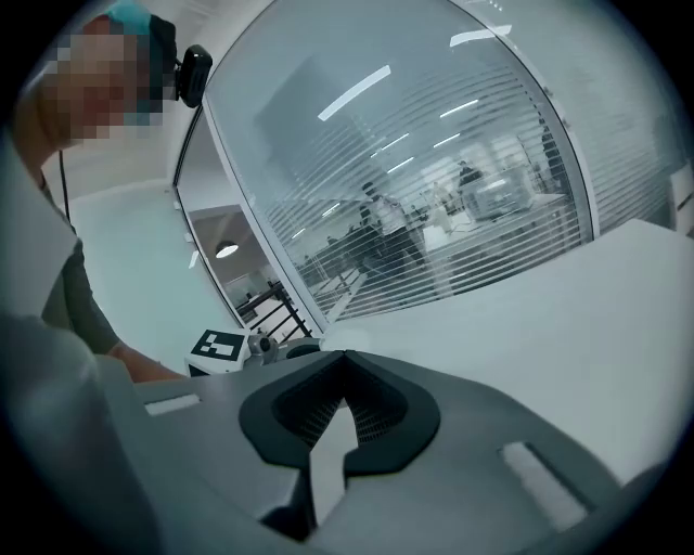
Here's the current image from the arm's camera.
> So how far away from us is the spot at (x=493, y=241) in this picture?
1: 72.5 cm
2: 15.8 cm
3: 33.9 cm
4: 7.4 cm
3
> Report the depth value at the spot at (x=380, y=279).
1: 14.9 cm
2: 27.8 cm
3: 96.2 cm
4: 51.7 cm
4
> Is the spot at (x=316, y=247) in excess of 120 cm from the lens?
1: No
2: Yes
1
